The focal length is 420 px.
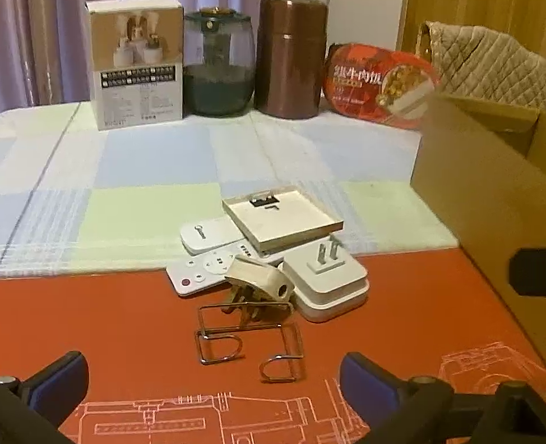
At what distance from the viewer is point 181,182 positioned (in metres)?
0.471

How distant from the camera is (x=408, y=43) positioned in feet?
2.473

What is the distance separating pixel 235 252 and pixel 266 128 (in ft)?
1.022

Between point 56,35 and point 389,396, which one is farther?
point 56,35

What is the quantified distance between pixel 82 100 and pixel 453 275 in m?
1.396

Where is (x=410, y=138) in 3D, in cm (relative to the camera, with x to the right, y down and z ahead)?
(22.8, -13.8, 65.9)

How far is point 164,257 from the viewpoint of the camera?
36.4 cm

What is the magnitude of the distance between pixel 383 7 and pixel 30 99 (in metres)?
1.229

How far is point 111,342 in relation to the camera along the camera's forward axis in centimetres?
28.1

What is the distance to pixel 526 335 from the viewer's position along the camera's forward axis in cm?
32.8

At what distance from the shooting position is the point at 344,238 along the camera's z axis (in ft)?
1.357

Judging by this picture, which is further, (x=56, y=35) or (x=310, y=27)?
(x=56, y=35)

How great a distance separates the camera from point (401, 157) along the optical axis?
593mm

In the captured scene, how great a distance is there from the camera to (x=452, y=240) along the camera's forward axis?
43.6 cm

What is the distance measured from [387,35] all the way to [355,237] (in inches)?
22.48

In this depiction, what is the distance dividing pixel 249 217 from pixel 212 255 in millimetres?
61

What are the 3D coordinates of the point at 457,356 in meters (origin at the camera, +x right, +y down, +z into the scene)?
(0.152, 0.104, 0.304)

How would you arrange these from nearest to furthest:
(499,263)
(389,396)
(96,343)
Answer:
(389,396) < (96,343) < (499,263)

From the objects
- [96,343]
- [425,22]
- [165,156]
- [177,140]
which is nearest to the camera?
[96,343]

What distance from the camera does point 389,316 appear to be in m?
0.336

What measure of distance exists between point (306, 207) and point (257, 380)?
0.194 meters

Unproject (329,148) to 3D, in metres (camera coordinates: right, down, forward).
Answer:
(0.082, -0.104, 0.587)

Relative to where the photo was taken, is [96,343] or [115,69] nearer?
[96,343]
